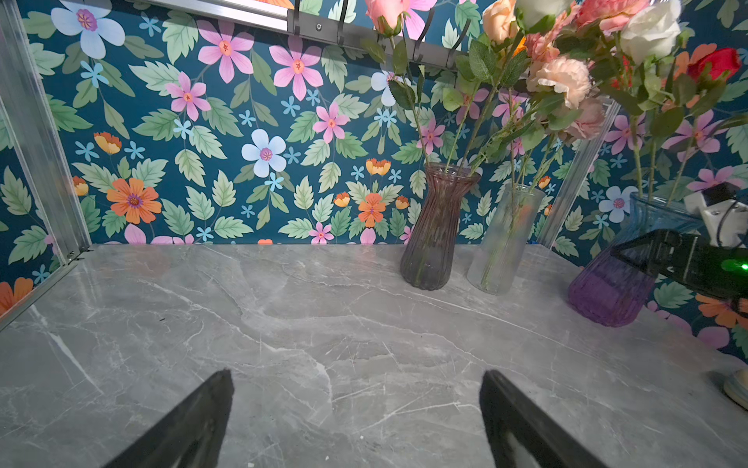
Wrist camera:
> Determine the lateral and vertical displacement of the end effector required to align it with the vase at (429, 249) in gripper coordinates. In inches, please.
Right: 5.4 inches and down: 5.9 inches
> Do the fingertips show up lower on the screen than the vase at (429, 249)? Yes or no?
Yes
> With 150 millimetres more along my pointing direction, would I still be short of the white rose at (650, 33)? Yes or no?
Yes
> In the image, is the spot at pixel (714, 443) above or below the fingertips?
Below
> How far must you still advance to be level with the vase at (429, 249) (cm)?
About 36.1 centimetres
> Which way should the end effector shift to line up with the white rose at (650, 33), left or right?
Right
